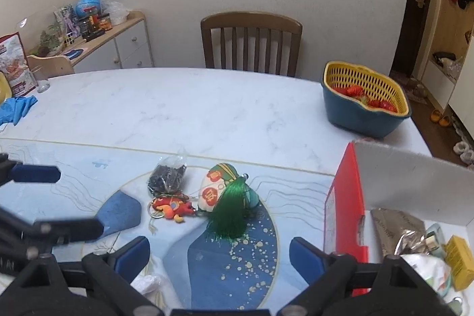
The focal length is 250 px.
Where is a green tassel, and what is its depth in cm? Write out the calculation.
Position in the image: (230, 214)
Edge pixels: (226, 237), (228, 184)
Size in pixels = √((228 − 226)² + (237 − 184)²) = 53 px
Real size ≈ 6.4 cm
Depth = focal length × real size ÷ size in pixels = 250 × 6.4 ÷ 53 = 30.2 cm
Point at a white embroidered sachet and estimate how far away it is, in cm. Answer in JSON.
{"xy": [214, 191], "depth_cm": 29.5}
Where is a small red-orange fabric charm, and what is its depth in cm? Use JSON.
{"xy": [170, 207], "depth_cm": 31.2}
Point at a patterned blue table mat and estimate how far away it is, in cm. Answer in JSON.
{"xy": [243, 272], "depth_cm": 26.7}
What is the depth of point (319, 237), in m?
0.288
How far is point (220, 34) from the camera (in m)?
1.034
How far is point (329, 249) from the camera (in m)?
0.251
